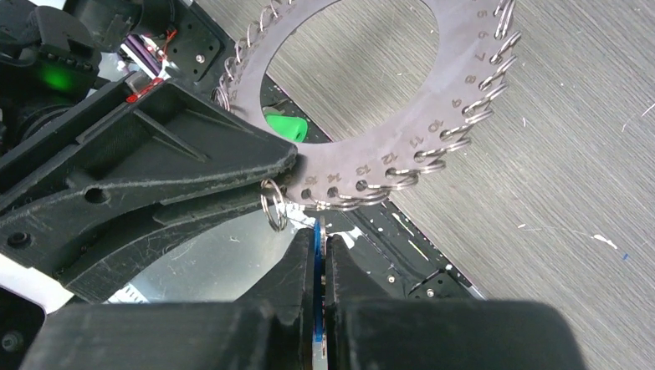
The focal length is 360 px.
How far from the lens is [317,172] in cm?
14.5

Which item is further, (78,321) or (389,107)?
(389,107)

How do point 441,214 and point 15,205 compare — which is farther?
point 441,214

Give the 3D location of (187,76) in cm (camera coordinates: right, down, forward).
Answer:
(-19.2, -14.9, 50.1)

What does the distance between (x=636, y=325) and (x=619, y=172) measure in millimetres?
195

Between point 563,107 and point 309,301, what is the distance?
418 mm

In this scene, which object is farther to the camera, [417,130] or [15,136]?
[15,136]

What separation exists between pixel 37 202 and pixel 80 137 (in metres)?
0.037

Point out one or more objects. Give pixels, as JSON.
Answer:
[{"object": "loose split ring", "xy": [273, 205]}, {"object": "large flat grey metal keyring", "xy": [448, 98]}]

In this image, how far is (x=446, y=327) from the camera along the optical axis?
1.29 inches

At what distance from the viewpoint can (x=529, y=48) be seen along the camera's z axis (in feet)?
1.261

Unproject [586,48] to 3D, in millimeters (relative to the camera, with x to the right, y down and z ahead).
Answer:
(266, -140, 369)

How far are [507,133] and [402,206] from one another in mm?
151

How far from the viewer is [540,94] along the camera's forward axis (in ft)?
1.287

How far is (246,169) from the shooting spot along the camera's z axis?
0.143m

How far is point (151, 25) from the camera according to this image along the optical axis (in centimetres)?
46.1

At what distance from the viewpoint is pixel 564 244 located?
0.425m

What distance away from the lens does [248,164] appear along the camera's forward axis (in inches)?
5.69
